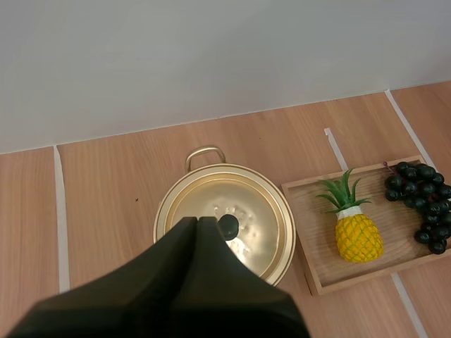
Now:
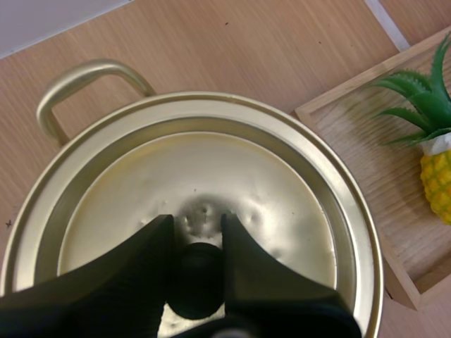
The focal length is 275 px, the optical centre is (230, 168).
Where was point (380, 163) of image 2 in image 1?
[319, 221]
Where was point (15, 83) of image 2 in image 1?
[157, 140]
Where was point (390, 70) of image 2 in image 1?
[332, 178]
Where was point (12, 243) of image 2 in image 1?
[164, 198]
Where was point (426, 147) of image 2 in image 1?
[337, 216]
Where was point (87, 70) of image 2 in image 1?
[208, 148]
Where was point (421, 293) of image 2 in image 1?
[322, 287]
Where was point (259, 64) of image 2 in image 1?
[270, 160]
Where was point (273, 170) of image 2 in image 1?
[262, 201]
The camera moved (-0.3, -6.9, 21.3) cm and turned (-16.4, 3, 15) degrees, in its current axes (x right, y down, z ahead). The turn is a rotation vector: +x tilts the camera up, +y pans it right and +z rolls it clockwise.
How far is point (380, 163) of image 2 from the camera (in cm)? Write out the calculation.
In image 1: (319, 221)
Lens distortion: small
Without the rotation = (319, 221) rotated by (16.4, -3, -15) degrees = (303, 120)
Shift in x = 303 - 380 = -77 px
Pixels from centre = 303 - 230 = 73 px
Depth = (focal length * move right - pixels from centre * move ahead) / shift = (275 * (-0.3) - 73 * 21.3) / (-77) = (-82.5 - 1554.9) / (-77) = -1637.4 / (-77) = 21.3 cm
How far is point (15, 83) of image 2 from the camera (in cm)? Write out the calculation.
In image 1: (157, 140)
Lens distortion: small
Without the rotation = (157, 140) rotated by (16.4, -3, -15) degrees = (120, 80)
Shift in x = 120 - 15 = 105 px
Pixels from centre = 120 - 230 = -110 px
Depth = (focal length * move right - pixels from centre * move ahead) / shift = (275 * (-0.3) - (-110) * 21.3) / 105 = (-82.5 - (-2343)) / 105 = 2260.5 / 105 = 21.5 cm
